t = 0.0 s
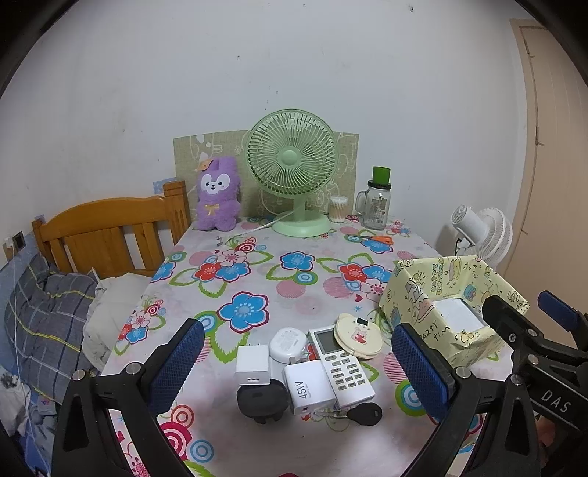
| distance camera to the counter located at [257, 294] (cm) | 39 |
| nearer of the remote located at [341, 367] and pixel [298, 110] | remote located at [341, 367] |
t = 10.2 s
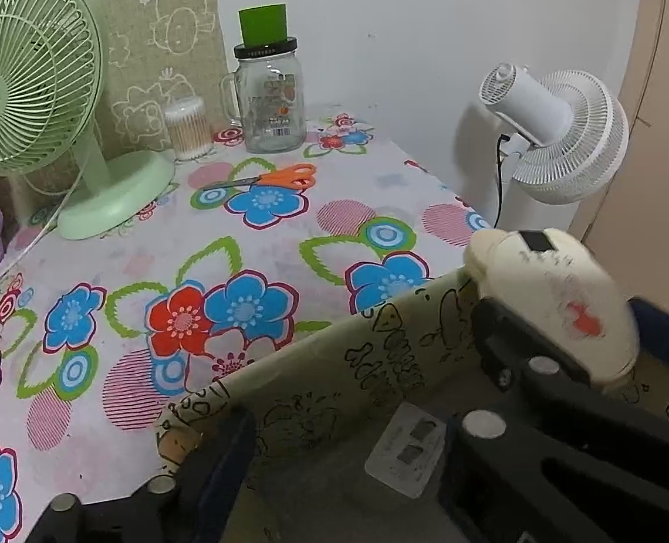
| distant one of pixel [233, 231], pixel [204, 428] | pixel [233, 231] |
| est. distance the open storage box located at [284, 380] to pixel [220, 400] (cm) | 2 |
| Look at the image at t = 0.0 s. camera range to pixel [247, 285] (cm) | 41 |
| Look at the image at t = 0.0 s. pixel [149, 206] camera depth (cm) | 62 |
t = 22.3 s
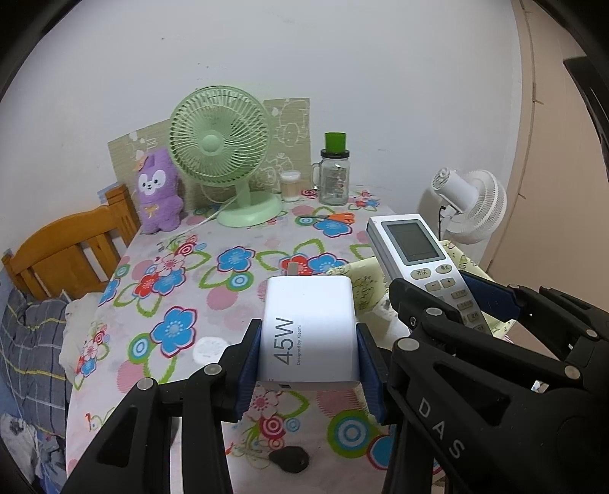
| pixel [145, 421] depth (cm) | 4 |
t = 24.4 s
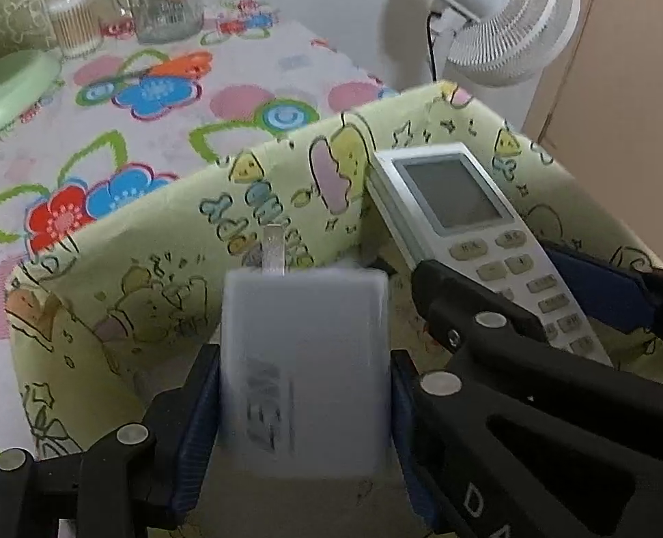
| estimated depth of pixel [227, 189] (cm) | 13 |
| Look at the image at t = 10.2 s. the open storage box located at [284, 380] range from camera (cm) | 12 |
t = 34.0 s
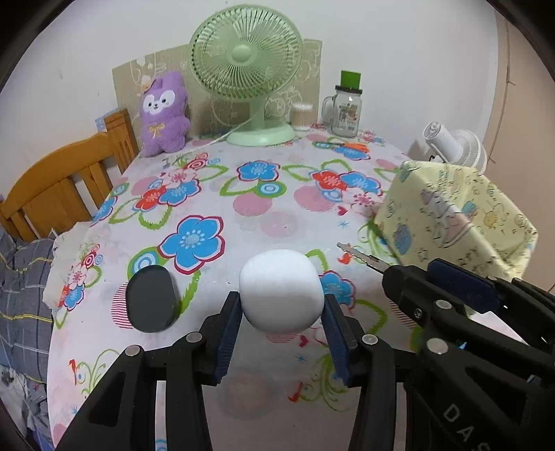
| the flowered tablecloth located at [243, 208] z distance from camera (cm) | 28 |
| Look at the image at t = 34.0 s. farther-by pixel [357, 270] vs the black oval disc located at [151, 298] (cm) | 4 |
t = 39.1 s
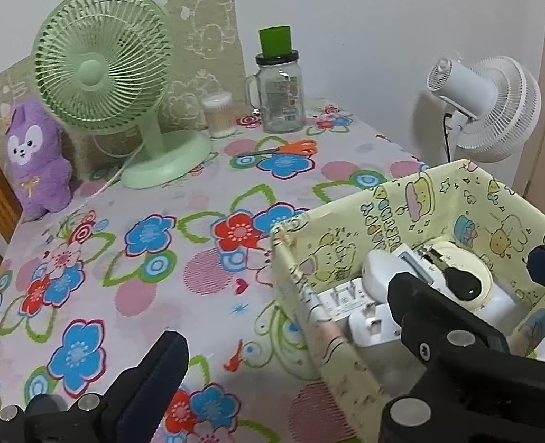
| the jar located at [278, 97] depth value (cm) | 52 |
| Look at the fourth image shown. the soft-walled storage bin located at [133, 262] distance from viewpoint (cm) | 13 |
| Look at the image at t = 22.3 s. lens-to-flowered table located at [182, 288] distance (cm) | 37 |
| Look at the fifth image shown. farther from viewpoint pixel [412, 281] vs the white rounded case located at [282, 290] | white rounded case located at [282, 290] |
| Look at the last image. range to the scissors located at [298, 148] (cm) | 51 |
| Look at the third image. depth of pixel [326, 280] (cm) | 12 |
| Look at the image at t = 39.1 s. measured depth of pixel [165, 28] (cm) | 34 |
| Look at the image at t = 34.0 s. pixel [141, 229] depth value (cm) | 25 |
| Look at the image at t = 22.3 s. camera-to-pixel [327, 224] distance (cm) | 52 |
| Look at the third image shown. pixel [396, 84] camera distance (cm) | 52 |
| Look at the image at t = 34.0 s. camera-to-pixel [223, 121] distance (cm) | 52 |
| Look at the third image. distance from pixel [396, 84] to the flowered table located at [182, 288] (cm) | 79 |
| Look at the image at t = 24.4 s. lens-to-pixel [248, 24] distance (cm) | 40 |
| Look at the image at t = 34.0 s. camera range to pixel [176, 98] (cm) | 38 |
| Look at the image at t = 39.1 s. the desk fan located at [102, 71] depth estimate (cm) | 33 |
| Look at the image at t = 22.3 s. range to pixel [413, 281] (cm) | 12 |
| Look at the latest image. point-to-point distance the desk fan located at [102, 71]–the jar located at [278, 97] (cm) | 29 |
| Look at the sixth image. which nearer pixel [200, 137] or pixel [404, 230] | pixel [404, 230] |
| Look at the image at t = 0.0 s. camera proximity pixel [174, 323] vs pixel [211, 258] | pixel [174, 323] |
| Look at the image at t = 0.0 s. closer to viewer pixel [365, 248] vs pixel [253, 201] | pixel [365, 248] |
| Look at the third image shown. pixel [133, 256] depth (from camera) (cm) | 46 |
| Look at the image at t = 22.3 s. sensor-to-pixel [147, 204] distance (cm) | 48 |
